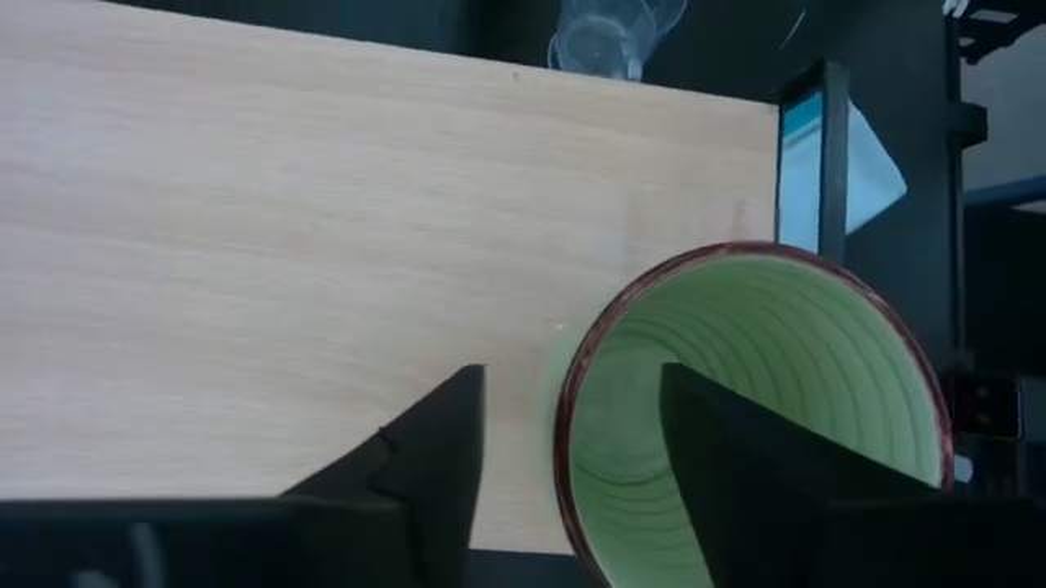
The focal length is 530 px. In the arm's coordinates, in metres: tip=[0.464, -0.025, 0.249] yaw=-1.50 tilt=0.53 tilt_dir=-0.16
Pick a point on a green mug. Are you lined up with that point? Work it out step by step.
Green mug: pixel (746, 311)
Spot straight below the gripper: (576, 391)
Error right in the picture: about 0.050 m
Error up in the picture: about 0.021 m
Picture right, in the arm's axes = (cos(yaw), sin(yaw)) = (cos(-1.50), sin(-1.50)) = (0.071, -0.997)
Picture up, in the arm's axes = (-sin(yaw), cos(yaw)) = (0.997, 0.071)
Move = error right * picture right + error up * picture up = 0.050 * (0.071, -0.997) + 0.021 * (0.997, 0.071) = (0.024, -0.048) m
Target = tip + move = (0.464, -0.025) + (0.024, -0.048) = (0.488, -0.073) m
Length of the move = sqrt(0.024^2 + (-0.048)^2) = 0.054 m
Lined up (within 0.02 m)? 0.054 >= 0.02, so no
